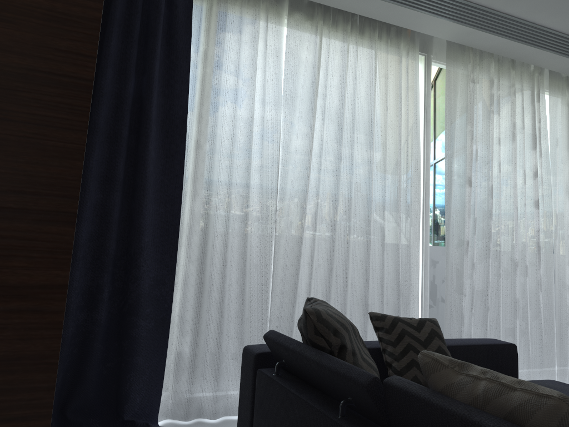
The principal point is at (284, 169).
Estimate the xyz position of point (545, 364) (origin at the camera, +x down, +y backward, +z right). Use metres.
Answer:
(1.48, -3.73, 1.98)

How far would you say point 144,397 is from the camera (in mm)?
2535

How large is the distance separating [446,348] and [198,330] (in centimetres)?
132

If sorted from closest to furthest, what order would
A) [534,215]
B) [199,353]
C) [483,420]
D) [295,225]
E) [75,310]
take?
[483,420] → [75,310] → [199,353] → [295,225] → [534,215]

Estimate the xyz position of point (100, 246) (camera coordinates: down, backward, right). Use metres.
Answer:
(0.39, -2.51, -0.94)

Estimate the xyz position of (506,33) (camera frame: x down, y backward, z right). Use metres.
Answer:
(-0.96, -3.46, 1.56)

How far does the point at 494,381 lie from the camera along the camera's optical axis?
1.19m

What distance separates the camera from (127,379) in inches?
97.6

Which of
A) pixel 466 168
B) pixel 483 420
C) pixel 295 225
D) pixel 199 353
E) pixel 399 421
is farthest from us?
pixel 466 168

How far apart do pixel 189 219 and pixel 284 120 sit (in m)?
0.86

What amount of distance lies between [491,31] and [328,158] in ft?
4.88

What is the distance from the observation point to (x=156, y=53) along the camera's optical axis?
2723mm

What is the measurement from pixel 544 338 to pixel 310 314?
111 inches

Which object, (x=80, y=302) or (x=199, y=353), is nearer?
(x=80, y=302)

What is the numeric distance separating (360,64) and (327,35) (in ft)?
1.08

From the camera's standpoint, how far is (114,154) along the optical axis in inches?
102

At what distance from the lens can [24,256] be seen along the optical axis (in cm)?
94

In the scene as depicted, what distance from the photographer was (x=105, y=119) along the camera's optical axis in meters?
2.59

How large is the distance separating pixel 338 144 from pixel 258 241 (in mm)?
830

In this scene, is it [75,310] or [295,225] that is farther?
[295,225]

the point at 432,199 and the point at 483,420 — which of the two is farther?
the point at 432,199

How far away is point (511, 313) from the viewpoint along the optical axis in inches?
143

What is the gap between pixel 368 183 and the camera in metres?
3.28
